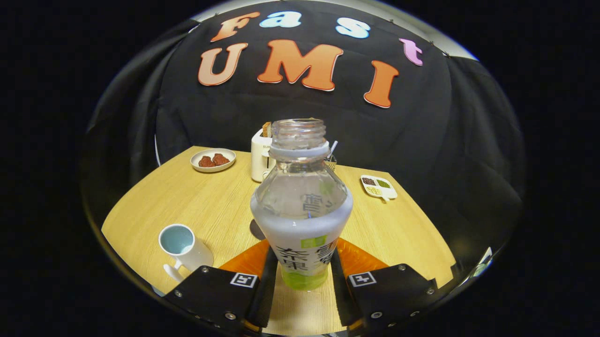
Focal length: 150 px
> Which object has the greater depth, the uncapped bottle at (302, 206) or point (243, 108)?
Point (243, 108).
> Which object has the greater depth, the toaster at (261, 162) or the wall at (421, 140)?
The wall.
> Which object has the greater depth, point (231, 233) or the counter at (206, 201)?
The counter at (206, 201).
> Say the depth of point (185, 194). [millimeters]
Roughly 395mm.
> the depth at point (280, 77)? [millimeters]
Roughly 555mm.
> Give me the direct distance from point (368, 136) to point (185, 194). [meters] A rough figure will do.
Roughly 0.83m.
